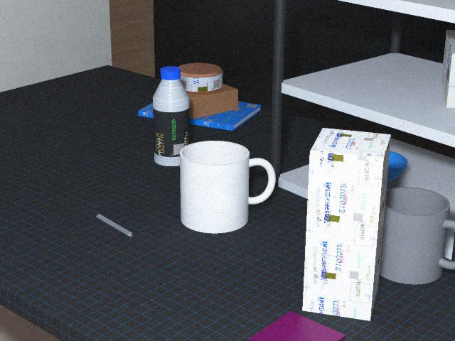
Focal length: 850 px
Prompt: please estimate depth for point column 242, row 340
A. 85.7 cm
B. 20.5 cm
C. 175.0 cm
D. 41.9 cm
Response: A.

Prompt: Is point column 8, row 44 out past 130 cm from the camera?
A. Yes
B. No
Response: A.

Prompt: Next: the box located at column 345, row 222 or the can located at column 201, row 77, which is closer to the camera?
A. the can
B. the box
Response: B.

Prompt: How do point column 348, row 295 and the bottle located at column 170, row 118 compare, which is closer to the camera?
A. point column 348, row 295
B. the bottle located at column 170, row 118
Response: A.

Prompt: At what distance from the camera does point column 206, row 182 appear?
A. 301.8 cm
B. 149.9 cm
C. 212.7 cm
D. 105.6 cm
Response: D.

